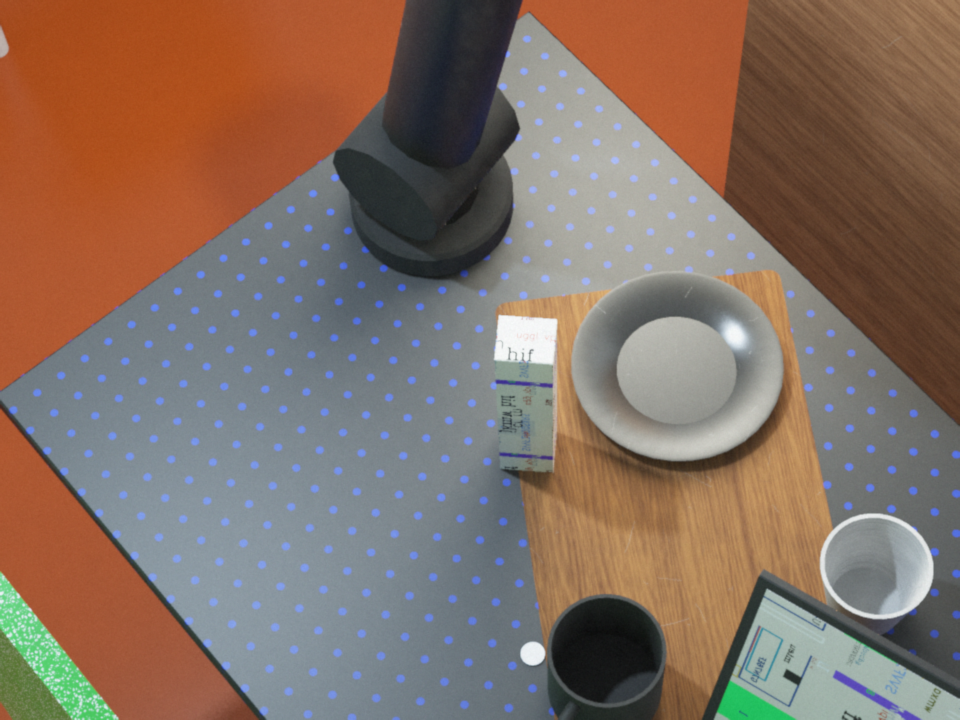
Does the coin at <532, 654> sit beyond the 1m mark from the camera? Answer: Yep.
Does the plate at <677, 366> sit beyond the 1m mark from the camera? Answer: Yep.
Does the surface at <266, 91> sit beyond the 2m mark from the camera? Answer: Yep.
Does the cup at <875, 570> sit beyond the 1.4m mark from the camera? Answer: Yep.
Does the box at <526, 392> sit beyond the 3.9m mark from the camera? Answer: Nope.
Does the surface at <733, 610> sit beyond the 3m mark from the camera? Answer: Nope.
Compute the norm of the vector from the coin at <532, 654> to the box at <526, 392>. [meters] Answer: 0.22
